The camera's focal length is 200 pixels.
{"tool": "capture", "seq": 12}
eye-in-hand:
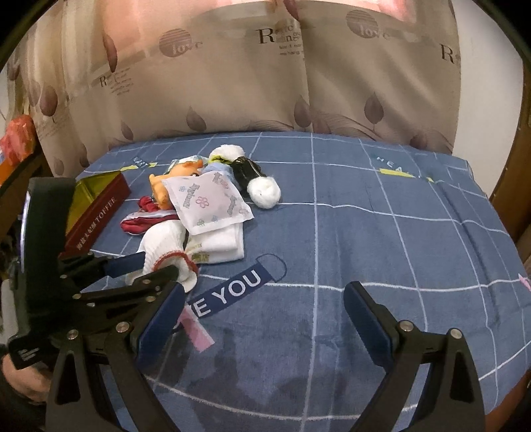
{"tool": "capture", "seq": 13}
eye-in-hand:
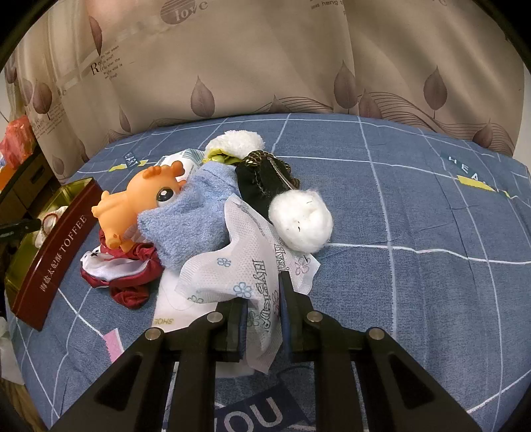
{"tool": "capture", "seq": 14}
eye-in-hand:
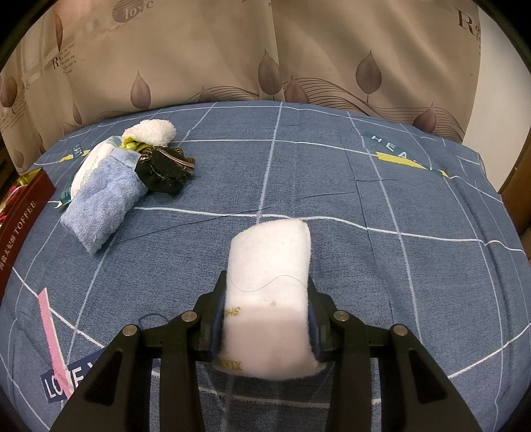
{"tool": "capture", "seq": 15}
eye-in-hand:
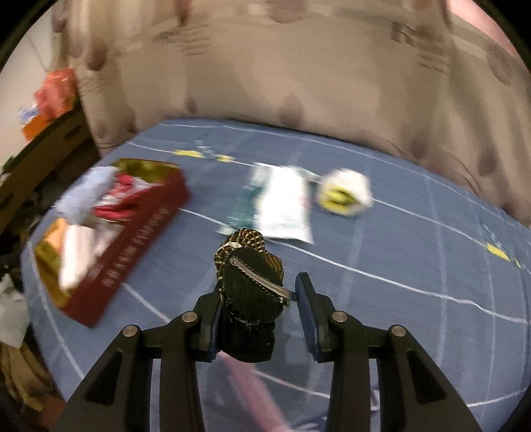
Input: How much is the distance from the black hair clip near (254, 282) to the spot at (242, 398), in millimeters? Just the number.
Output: 108
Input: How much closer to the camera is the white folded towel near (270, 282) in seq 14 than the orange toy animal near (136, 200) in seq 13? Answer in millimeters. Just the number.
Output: 36
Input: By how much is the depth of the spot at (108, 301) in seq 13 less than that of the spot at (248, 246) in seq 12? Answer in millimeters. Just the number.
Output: 103
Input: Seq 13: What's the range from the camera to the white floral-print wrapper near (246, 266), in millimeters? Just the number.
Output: 99
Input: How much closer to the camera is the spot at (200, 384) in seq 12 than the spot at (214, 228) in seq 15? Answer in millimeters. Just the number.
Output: 109
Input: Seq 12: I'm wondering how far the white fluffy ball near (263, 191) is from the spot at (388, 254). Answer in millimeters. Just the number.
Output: 178
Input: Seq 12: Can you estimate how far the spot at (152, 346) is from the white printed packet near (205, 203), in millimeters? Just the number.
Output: 167
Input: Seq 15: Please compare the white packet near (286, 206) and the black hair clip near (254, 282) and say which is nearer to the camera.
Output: black hair clip
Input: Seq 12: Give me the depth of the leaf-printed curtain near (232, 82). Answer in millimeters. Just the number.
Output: 401
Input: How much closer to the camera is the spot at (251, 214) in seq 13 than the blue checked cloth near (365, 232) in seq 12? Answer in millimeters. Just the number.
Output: 108
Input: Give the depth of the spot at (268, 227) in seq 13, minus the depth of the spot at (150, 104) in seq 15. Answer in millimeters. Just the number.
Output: -360
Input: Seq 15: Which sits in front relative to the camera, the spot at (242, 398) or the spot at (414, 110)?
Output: spot at (242, 398)
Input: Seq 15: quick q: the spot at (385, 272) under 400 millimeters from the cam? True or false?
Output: True
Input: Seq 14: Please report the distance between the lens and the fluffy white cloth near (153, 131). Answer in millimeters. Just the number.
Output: 192
